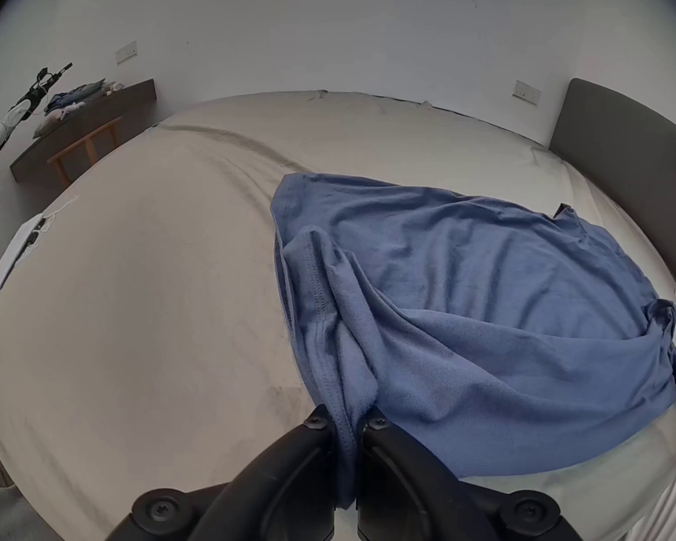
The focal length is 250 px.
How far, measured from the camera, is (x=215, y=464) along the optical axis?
0.119 meters

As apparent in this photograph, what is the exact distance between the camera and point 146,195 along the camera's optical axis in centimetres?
34.4

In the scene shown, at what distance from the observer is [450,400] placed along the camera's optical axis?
4.94 inches

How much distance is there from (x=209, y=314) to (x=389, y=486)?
0.630 feet

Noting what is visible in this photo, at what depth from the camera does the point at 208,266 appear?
0.236 metres

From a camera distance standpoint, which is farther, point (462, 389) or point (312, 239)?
point (312, 239)

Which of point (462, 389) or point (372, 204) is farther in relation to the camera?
point (372, 204)

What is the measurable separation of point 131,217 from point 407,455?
1.442ft

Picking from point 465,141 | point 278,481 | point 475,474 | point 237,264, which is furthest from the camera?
point 465,141

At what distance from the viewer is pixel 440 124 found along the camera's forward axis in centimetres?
74.0

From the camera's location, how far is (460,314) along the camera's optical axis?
0.593 ft

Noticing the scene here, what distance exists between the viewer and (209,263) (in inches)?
9.39

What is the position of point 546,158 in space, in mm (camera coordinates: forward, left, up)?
(753, -855, 496)

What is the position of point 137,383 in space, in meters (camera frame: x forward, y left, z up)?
(0.149, 0.166, -0.086)

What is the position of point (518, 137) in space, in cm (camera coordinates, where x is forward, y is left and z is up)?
(91.9, -85.4, 67.1)

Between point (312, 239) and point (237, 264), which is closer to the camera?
point (312, 239)

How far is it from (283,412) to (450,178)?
0.440m

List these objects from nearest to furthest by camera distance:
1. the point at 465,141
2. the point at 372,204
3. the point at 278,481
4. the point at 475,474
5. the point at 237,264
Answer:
the point at 278,481, the point at 475,474, the point at 237,264, the point at 372,204, the point at 465,141

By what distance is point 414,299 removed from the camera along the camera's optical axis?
0.619ft

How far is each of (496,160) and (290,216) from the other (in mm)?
600

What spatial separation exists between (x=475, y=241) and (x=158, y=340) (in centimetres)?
32.2

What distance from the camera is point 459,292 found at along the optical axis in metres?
0.196

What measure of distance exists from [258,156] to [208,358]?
38.0cm
